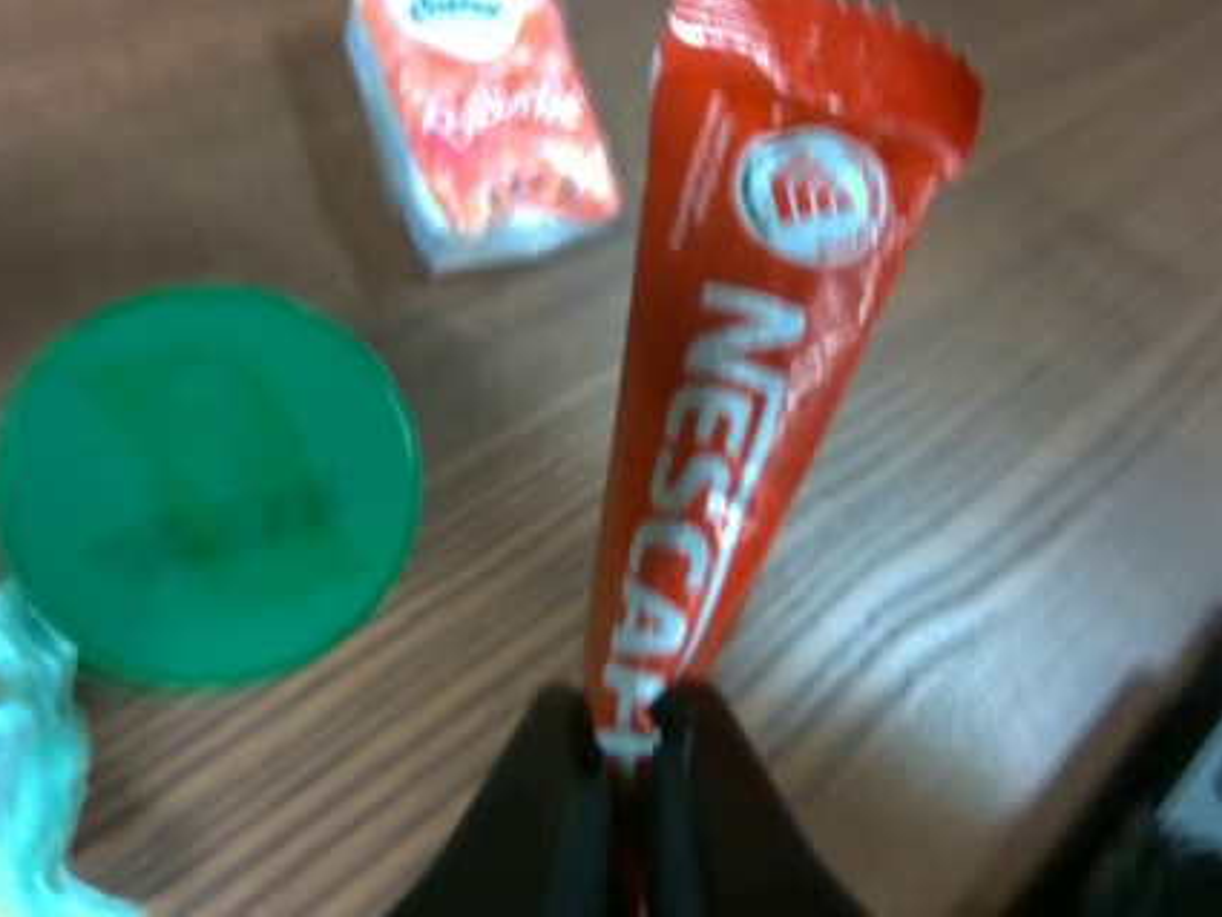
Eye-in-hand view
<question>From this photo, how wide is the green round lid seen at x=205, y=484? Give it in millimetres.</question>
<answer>63 millimetres</answer>
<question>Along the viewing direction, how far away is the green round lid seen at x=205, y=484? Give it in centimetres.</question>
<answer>15.0 centimetres</answer>
